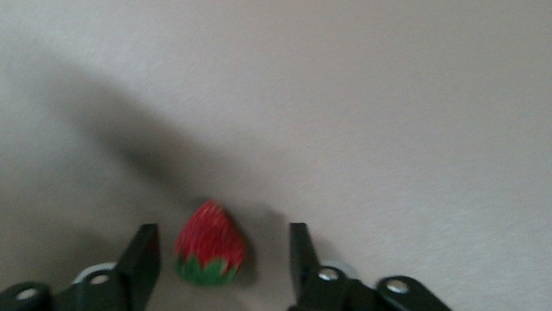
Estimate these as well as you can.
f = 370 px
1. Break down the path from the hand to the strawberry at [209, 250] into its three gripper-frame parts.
About 0.7 centimeters to the left, 0.4 centimeters down and 0.1 centimeters back.
